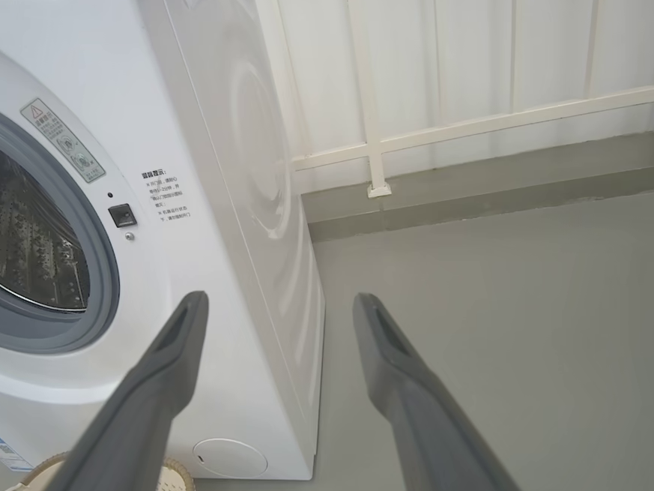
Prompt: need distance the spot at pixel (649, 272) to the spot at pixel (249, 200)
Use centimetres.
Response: 84 centimetres

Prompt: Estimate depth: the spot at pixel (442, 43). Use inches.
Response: 44 inches

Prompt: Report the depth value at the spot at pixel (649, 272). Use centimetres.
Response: 82 centimetres

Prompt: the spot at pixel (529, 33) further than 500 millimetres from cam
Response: Yes

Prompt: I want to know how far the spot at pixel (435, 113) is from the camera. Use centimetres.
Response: 120 centimetres

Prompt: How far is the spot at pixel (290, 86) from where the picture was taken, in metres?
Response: 1.16 metres

